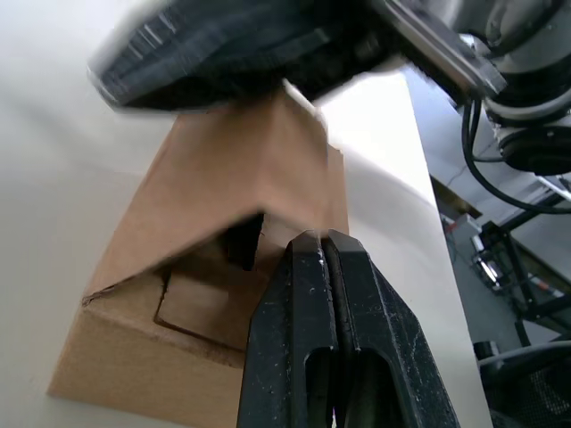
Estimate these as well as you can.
<question>How far back from the lens is the point at (530,83)?</question>
<answer>Estimated at 22.9 cm.</answer>
<question>How far back from the lens is the point at (417,322)?</question>
<answer>Estimated at 6.3 cm.</answer>
<question>How far back from the lens is the point at (293,164)?</question>
<answer>Estimated at 9.5 cm.</answer>
